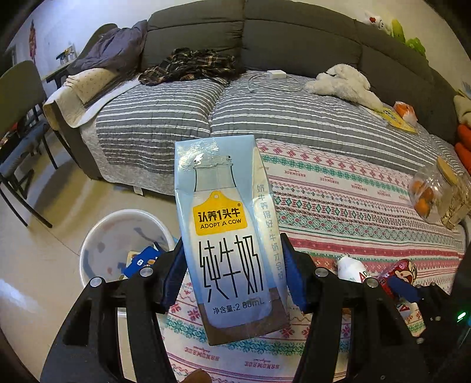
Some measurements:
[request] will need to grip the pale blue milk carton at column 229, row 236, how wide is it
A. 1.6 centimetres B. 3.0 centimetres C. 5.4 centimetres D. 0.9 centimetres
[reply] C. 5.4 centimetres
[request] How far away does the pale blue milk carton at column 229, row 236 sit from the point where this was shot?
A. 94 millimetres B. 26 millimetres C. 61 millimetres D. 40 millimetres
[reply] A. 94 millimetres
